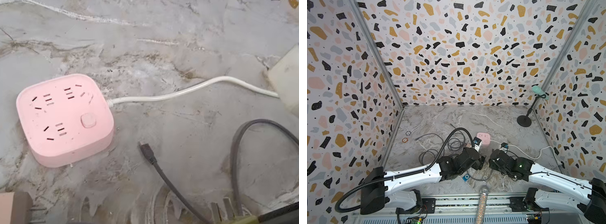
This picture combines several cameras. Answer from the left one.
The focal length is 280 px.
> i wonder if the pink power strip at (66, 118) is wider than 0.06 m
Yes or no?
Yes
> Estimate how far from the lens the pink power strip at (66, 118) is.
About 311 mm
